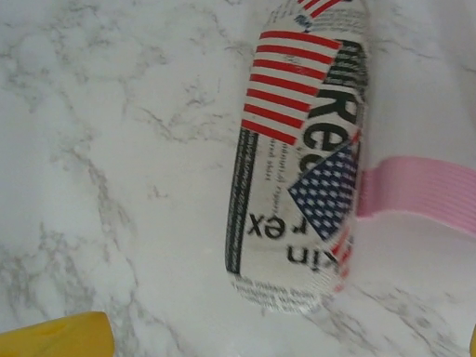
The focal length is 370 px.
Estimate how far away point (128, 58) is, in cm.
25.2
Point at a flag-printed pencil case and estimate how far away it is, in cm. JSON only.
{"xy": [299, 143], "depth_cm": 16.1}
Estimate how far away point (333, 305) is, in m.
0.184
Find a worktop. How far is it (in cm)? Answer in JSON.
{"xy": [104, 152], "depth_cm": 24.6}
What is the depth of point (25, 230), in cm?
25.8
